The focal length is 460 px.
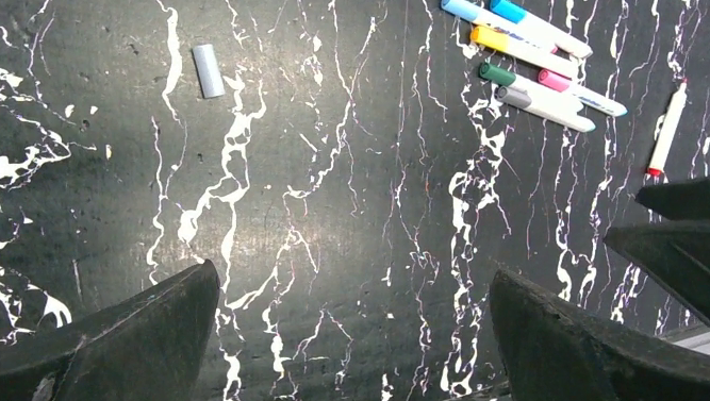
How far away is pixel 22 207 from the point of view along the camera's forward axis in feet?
0.818

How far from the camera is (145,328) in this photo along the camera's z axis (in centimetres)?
9.8

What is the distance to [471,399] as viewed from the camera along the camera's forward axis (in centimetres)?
44.5

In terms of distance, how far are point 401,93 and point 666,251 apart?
202mm

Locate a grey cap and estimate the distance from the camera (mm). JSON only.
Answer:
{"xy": [208, 70], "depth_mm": 276}

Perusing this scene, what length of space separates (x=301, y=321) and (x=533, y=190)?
24.7 centimetres

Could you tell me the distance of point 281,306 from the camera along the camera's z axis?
331 mm

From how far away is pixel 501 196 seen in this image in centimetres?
41.3

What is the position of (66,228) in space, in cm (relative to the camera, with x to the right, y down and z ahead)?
(-16.4, 1.6, 26.1)

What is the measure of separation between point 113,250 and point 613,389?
0.273 metres

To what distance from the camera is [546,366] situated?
0.102m

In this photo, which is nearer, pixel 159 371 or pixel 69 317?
pixel 159 371

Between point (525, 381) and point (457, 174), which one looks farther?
point (457, 174)

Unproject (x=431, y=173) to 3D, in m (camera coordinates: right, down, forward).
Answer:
(0.062, -0.021, 0.373)

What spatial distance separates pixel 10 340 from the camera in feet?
0.841

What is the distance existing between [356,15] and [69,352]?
0.293m

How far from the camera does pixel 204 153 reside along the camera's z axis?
28.9cm

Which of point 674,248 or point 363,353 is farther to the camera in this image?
point 363,353
